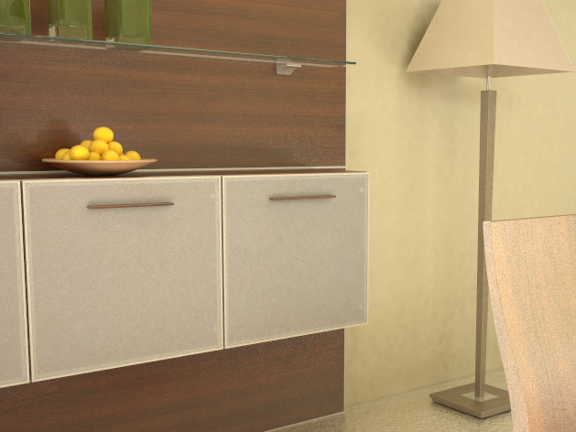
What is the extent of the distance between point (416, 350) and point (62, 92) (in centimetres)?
194

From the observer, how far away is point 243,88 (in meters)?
3.03

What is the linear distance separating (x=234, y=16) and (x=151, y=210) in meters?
0.89

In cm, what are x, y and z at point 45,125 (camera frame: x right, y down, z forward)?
(-76, -28, 264)

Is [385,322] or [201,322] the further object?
[385,322]

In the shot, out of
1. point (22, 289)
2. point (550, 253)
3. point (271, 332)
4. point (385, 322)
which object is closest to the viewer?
point (550, 253)

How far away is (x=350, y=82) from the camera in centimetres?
336

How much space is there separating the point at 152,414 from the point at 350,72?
1555 mm

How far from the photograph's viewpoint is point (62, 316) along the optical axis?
2.36 metres

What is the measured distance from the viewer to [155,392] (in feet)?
9.59

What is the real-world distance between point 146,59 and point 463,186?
5.47 ft

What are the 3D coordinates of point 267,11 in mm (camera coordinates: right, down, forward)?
(-72, -758, 3067)

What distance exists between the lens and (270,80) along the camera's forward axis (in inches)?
122

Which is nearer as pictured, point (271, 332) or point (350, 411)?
point (271, 332)

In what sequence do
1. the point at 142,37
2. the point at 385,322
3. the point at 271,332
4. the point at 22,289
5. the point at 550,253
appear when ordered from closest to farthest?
the point at 550,253, the point at 22,289, the point at 142,37, the point at 271,332, the point at 385,322

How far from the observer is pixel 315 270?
2.85 m

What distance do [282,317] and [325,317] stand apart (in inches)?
7.3

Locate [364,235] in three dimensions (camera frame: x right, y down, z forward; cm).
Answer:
(28, 7, 297)

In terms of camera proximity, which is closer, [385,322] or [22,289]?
[22,289]

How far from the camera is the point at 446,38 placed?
10.8 ft

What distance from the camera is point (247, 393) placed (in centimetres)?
314

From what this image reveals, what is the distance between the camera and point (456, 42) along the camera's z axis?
10.6ft

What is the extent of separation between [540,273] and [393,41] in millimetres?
2240
